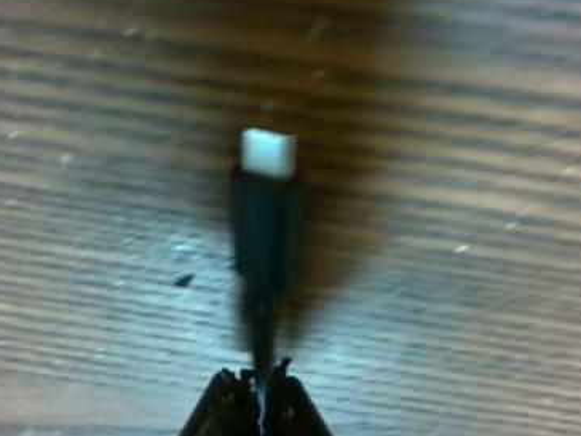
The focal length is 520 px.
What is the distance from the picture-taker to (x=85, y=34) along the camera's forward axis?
0.264ft

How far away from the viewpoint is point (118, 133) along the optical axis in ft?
0.289

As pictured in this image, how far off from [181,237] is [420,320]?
1.97 inches

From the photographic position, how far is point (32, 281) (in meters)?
0.104

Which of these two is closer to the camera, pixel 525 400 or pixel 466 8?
pixel 466 8

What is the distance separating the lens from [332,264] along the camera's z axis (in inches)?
3.89

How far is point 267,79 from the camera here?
0.272ft

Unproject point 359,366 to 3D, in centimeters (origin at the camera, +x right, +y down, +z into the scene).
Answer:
(1.5, 3.1, 11.1)

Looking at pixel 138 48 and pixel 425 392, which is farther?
pixel 425 392

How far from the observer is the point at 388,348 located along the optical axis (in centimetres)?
10.8

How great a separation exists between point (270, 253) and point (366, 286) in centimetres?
2.1

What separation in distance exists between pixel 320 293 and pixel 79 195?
4.9 cm

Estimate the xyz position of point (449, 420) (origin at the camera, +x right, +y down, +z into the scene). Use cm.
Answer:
(3.5, 4.5, 11.7)

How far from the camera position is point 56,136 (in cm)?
8.9

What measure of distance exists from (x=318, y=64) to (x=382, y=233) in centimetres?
3.3

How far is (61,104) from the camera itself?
0.086m

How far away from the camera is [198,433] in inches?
2.71

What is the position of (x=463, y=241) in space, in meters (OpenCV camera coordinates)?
(0.031, 0.004, 0.096)

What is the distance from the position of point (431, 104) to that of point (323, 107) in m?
0.017

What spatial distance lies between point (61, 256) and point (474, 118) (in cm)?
8.0
